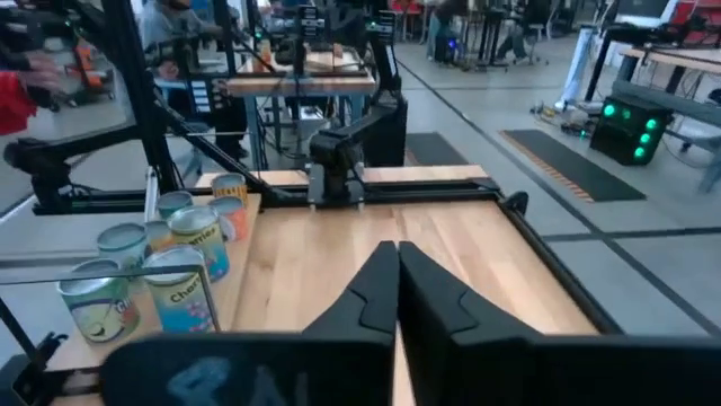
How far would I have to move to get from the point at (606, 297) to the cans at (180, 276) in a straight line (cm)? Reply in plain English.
Looks like 199.6 centimetres.
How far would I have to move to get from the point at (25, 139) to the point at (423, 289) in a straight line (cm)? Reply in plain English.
Looks like 96.1 centimetres.
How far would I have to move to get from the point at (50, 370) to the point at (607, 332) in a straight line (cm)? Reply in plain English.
Looks like 71.0 centimetres.
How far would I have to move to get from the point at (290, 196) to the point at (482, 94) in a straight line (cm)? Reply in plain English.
Looks like 495.3 centimetres.
